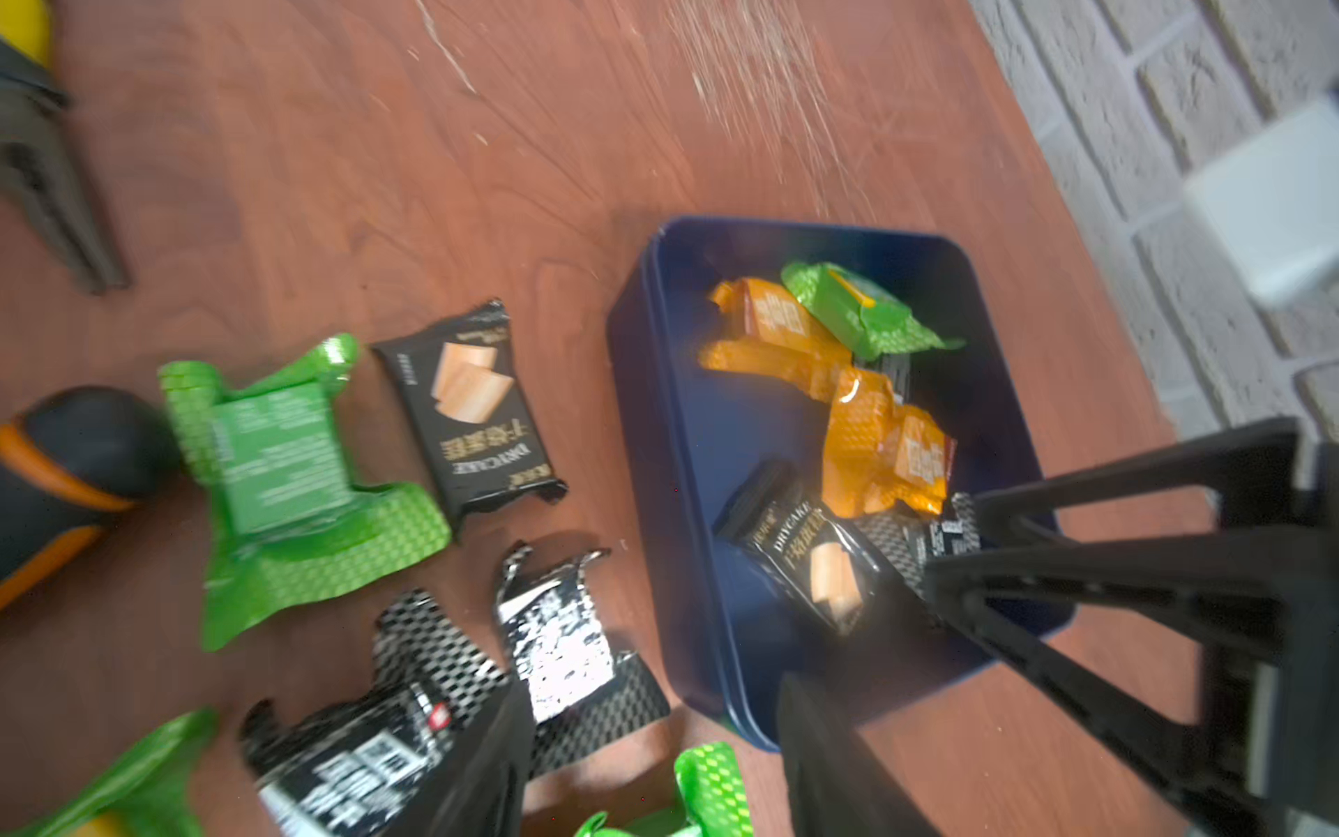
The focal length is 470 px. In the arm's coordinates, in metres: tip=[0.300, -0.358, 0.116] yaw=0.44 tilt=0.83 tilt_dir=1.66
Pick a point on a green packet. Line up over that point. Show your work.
Green packet: pixel (867, 318)
Spot straight below the gripper: (579, 646)
Offset right in the image ≈ 0.127 m
Offset up in the image ≈ 0.134 m
Image right, in the arm's axes = (cos(yaw), sin(yaw)) = (cos(0.44), sin(0.44)) = (0.905, 0.426)
Image up, in the arm's axes = (-sin(yaw), cos(yaw)) = (-0.426, 0.905)
Move = offset right × image right + offset up × image up = 0.127 × (0.905, 0.426) + 0.134 × (-0.426, 0.905) = (0.058, 0.175) m
Target = tip + move = (0.300, -0.358) + (0.058, 0.175) = (0.358, -0.183) m
Distance to move = √(0.058² + 0.175²) = 0.184 m
Lined up before moving (within 0.02 m)? 0.184 ≥ 0.02, so no
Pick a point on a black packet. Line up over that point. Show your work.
Black packet: pixel (476, 431)
Spot straight below the gripper: (579, 646)
Offset right in the image ≈ -0.042 m
Offset up in the image ≈ 0.073 m
Image right, in the arm's axes = (cos(yaw), sin(yaw)) = (cos(0.44), sin(0.44)) = (0.905, 0.426)
Image up, in the arm's axes = (-sin(yaw), cos(yaw)) = (-0.426, 0.905)
Move = offset right × image right + offset up × image up = -0.042 × (0.905, 0.426) + 0.073 × (-0.426, 0.905) = (-0.069, 0.048) m
Target = tip + move = (0.300, -0.358) + (-0.069, 0.048) = (0.231, -0.310) m
Distance to move = √((-0.069)² + 0.048²) = 0.084 m
Lined up before moving (within 0.02 m)? 0.084 ≥ 0.02, so no
